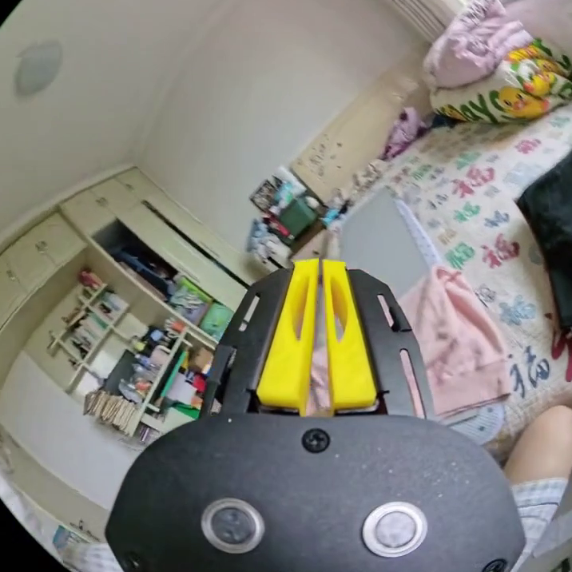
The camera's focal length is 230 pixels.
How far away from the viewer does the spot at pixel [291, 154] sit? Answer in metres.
roughly 2.100 metres
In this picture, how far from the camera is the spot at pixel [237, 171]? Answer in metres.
roughly 2.324 metres
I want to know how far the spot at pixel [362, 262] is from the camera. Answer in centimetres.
roughly 103.7 centimetres
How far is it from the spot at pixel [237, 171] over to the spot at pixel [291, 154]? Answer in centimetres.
roughly 65.0 centimetres
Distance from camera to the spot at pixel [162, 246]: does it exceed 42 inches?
yes
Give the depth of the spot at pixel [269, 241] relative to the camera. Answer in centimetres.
roughly 227.2 centimetres
